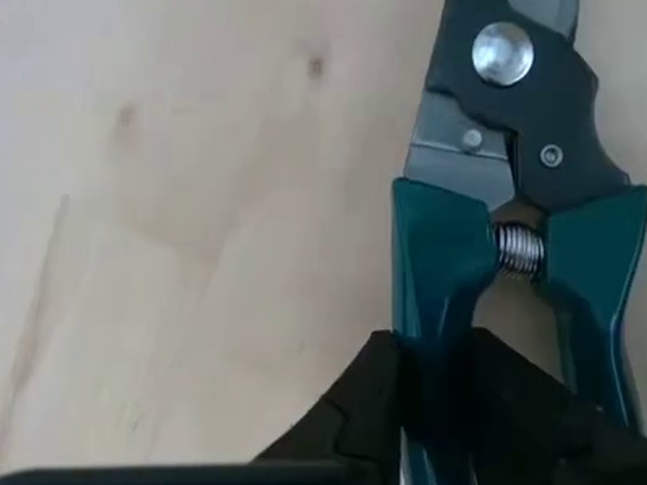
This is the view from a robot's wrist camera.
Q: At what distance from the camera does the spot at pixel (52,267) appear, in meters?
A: Close to 0.146 meters.
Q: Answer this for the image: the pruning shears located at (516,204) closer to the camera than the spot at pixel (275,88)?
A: Yes.
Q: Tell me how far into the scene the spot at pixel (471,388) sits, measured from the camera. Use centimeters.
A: 8.4 centimeters or so.
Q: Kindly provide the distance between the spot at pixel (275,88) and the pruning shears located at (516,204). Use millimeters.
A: Straight line: 63 millimeters.
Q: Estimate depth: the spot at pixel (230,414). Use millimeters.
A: The camera is 132 millimeters from the spot at pixel (230,414).
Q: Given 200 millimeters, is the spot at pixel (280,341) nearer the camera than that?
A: Yes.
